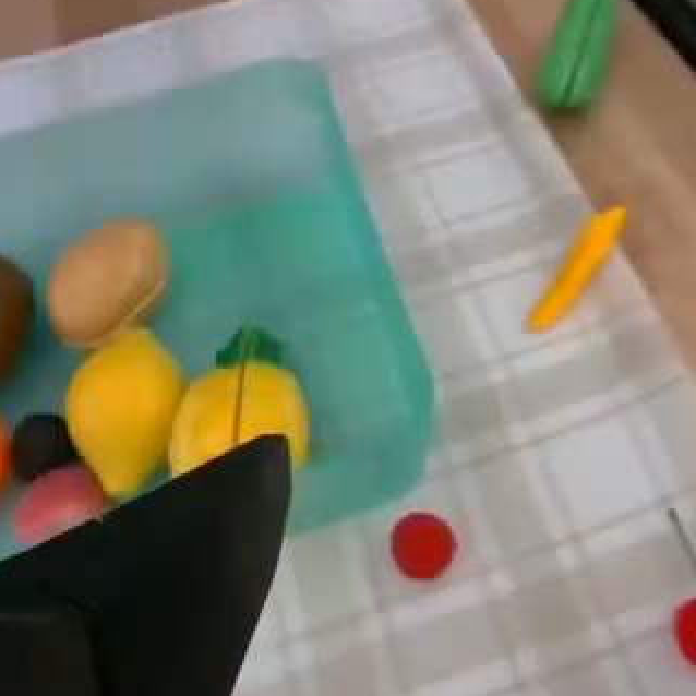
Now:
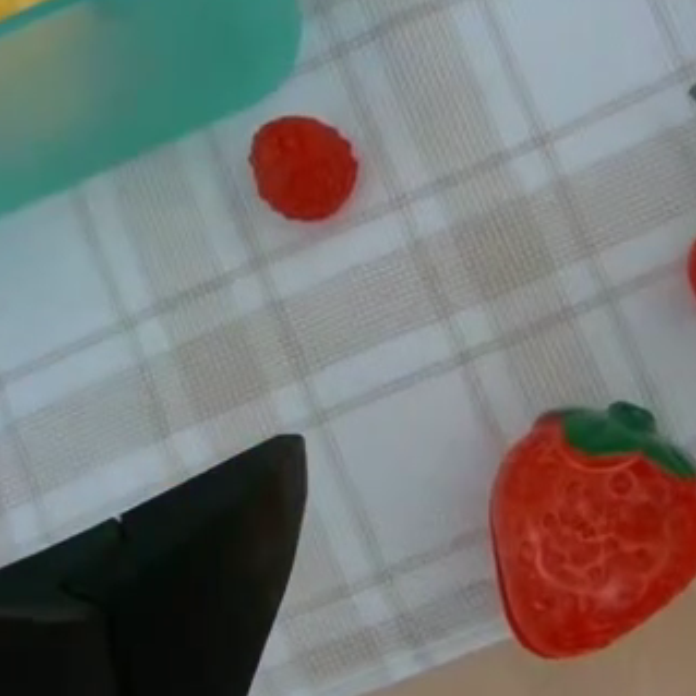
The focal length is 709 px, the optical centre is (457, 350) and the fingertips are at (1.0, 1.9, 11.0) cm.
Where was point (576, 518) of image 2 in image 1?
out of view
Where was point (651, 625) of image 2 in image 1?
out of view
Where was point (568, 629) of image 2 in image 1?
out of view
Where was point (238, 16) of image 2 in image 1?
[405, 459]
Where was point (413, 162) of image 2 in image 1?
[491, 546]
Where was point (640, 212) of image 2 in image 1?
[639, 590]
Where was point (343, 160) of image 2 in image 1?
[449, 542]
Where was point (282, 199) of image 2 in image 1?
[407, 565]
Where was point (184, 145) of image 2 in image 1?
[343, 525]
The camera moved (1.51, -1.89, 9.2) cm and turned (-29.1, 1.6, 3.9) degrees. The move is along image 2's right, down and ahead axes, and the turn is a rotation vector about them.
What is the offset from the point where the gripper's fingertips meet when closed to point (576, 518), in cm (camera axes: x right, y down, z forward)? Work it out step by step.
Match in image 1: out of view, so can't triangulate
Depth by eye ≈ 12.3 cm
Right of the camera = (x − centre x) × depth / focal length = (576 − 457) × 12.3 / 709 = 2.1 cm
Down from the camera = (y − centre y) × depth / focal length = (518 − 350) × 12.3 / 709 = 2.9 cm
From the fingertips = (right, down, depth) − fingertips = (2.1, 2.9, 12.3) − (1.0, 1.9, 11.0) = (1.1, 1.0, 1.3) cm
Would closing now pinch that exact spot? maybe
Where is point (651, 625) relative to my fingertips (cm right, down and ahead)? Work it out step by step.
Match in image 1: out of view, so can't triangulate
Depth by eye ≈ 15.8 cm
Right of the camera = (x − centre x) × depth / focal length = (651 − 457) × 15.8 / 709 = 4.3 cm
Down from the camera = (y − centre y) × depth / focal length = (625 − 350) × 15.8 / 709 = 6.1 cm
From the fingertips = (right, down, depth) − fingertips = (4.3, 6.1, 15.8) − (1.0, 1.9, 11.0) = (3.3, 4.2, 4.8) cm
Would closing now pinch that exact spot? no
